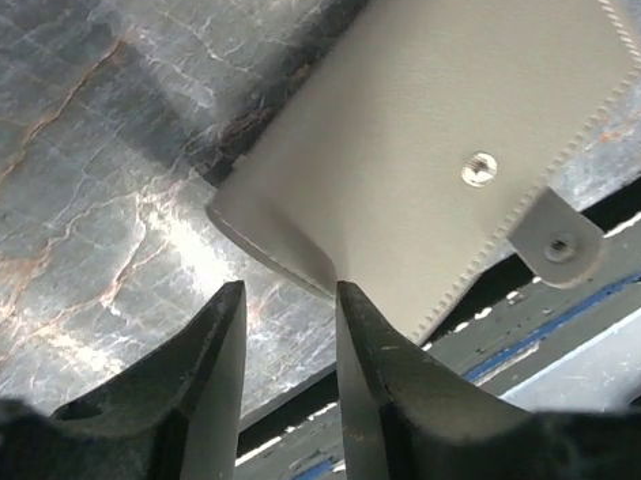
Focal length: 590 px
Less than 100 cm from the camera: is that where the surface at x=572, y=393 is?
Answer: Yes
Depth ordering question: the surface at x=455, y=163 in front of the surface at x=554, y=301 relative to the camera?
Answer: Yes
If I'm looking through this camera, how far away is the surface at x=426, y=408, in cm?
Answer: 7.5
distance from the surface at x=426, y=408 to the surface at x=530, y=11, in cm?
Answer: 10.8
